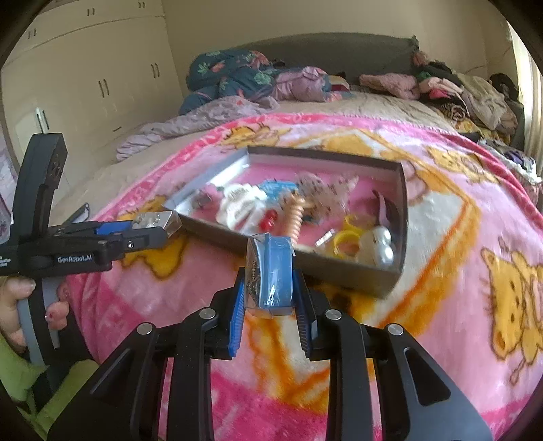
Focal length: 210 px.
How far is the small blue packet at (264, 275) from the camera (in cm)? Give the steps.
Physical span ≈ 2.6 cm
Edge pixels: (245, 275), (291, 275)
Span in pixels = 291 - 245 = 46 px
Depth = focal length × physical span / span in pixels = 210 × 2.6 / 46 = 11.9 cm
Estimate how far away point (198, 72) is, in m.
1.101
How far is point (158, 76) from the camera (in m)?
1.907
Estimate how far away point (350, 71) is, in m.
1.416
